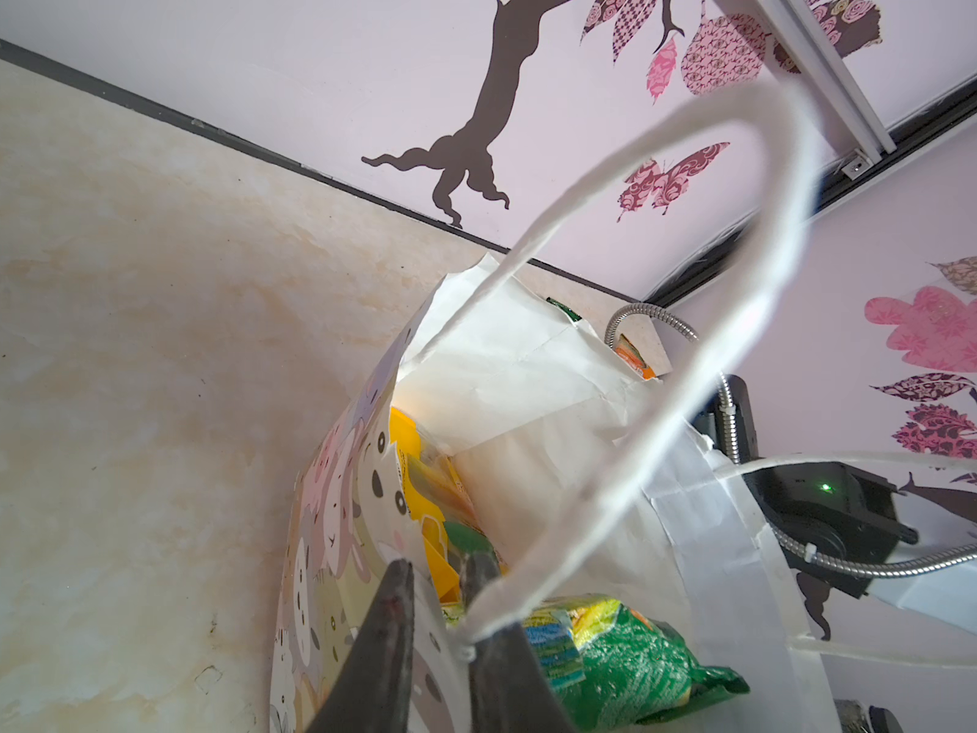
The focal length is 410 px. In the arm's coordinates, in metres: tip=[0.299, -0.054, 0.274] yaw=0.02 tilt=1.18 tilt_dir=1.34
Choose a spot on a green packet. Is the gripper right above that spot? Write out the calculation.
Green packet: at (620, 665)
Where the gripper would land: (339, 615)
Gap right in the picture ≈ 0.108 m
Gap up in the picture ≈ -0.013 m
Picture right, in the arm's axes = (cos(yaw), sin(yaw)) = (cos(0.02), sin(0.02)) = (1.000, 0.020)
Picture up, in the arm's axes = (-sin(yaw), cos(yaw)) = (-0.020, 1.000)
Move = gap right × picture right + gap up × picture up = 0.108 × (1.000, 0.020) + (-0.013) × (-0.020, 1.000) = (0.108, -0.011) m
New position = tip + move = (0.299, -0.054) + (0.108, -0.011) = (0.407, -0.065) m
Length of the move = √(0.108² + (-0.011)²) = 0.109 m
Lined up (within 0.02 m)? 0.109 ≥ 0.02, so no
